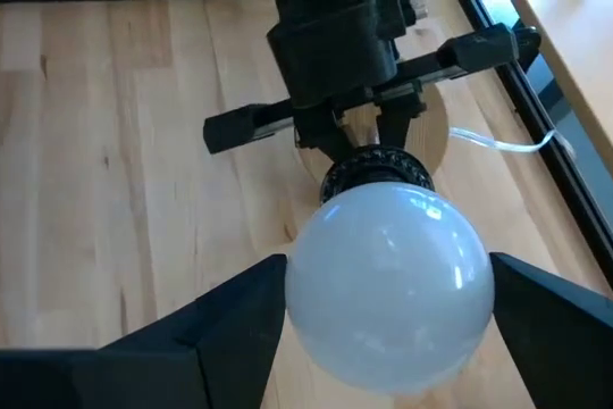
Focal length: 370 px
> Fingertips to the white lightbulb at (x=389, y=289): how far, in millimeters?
Roughly 18 mm.
